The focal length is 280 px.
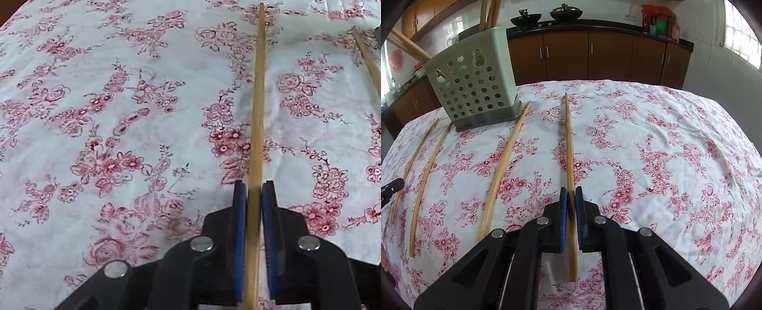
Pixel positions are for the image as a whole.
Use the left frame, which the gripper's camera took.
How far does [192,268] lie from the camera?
0.243 ft

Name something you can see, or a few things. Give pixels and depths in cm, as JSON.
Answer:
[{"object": "bamboo chopstick", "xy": [258, 108], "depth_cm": 15.1}, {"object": "floral tablecloth", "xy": [72, 122], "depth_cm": 16.5}]

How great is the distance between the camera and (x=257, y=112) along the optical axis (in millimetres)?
150

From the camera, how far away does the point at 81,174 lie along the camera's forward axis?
0.144 m

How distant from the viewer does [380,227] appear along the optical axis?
0.348 feet

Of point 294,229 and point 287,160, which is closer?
point 294,229

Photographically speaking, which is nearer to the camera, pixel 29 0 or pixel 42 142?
pixel 42 142

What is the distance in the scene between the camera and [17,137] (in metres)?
0.164

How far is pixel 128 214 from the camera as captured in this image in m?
0.129

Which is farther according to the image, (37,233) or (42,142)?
(42,142)

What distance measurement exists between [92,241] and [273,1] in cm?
24.0

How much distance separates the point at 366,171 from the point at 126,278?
123mm

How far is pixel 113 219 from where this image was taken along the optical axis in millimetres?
128

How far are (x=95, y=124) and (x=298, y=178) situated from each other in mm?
118

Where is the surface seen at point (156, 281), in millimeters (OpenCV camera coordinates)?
(-11, 34, 69)

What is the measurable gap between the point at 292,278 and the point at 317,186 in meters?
0.066

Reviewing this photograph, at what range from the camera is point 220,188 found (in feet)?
0.429

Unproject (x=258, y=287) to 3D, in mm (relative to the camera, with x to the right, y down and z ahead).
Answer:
(26, 56, 104)
